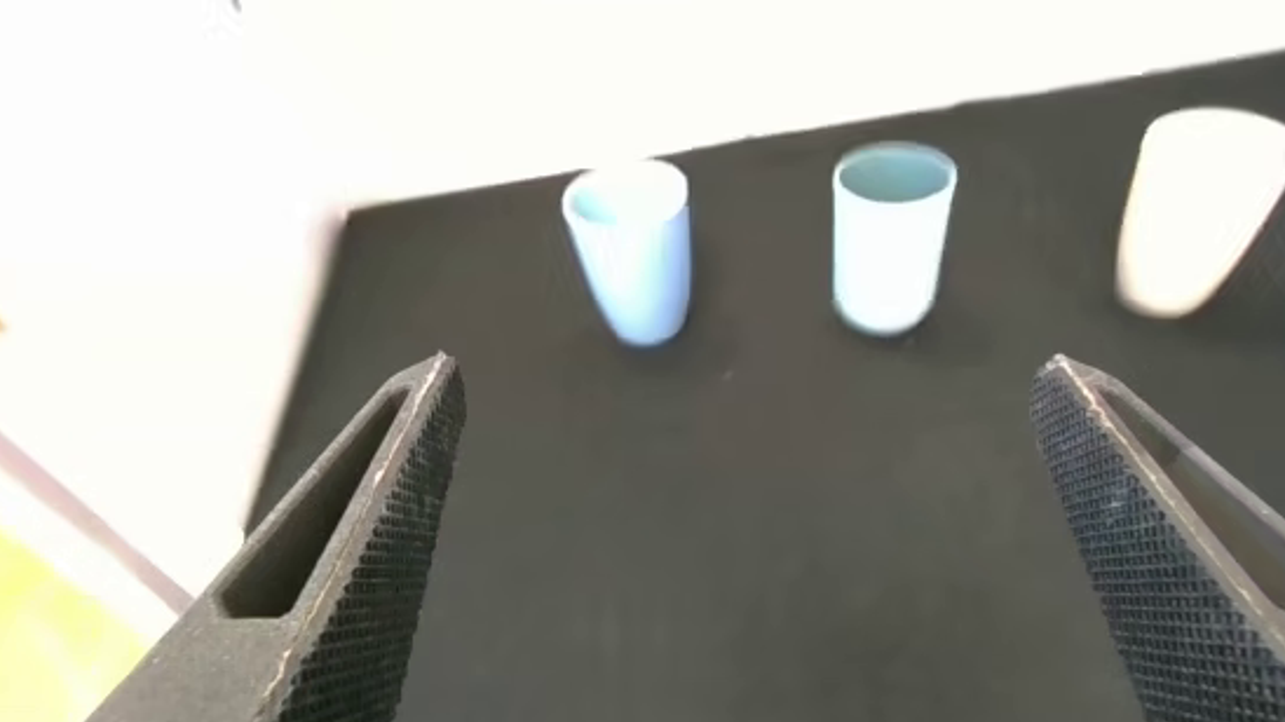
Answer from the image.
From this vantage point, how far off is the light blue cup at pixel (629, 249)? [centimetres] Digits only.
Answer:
45.0
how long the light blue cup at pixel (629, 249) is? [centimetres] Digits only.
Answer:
11.9
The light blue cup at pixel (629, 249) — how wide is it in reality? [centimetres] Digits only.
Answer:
7.0
